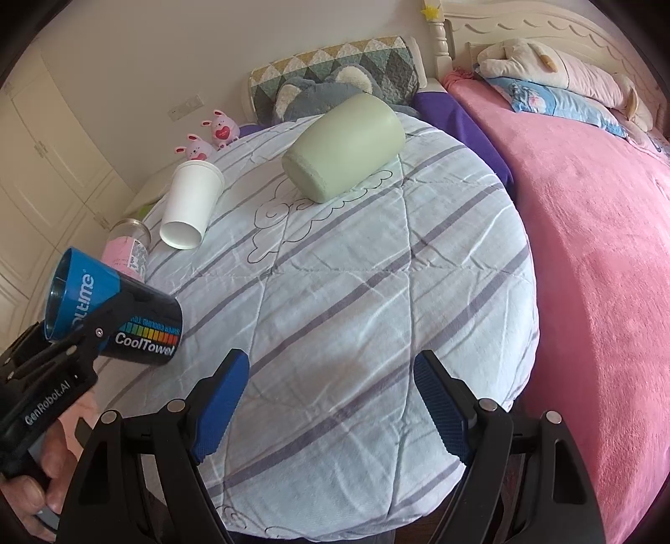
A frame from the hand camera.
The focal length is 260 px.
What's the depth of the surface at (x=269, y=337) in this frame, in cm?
16.9 centimetres

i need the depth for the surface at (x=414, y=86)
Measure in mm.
680 millimetres

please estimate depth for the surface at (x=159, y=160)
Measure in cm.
131.7 centimetres

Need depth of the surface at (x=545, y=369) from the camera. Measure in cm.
31.3 centimetres

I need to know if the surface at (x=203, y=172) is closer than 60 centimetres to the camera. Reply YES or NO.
YES

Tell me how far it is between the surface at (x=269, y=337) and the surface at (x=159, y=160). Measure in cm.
183.1 centimetres

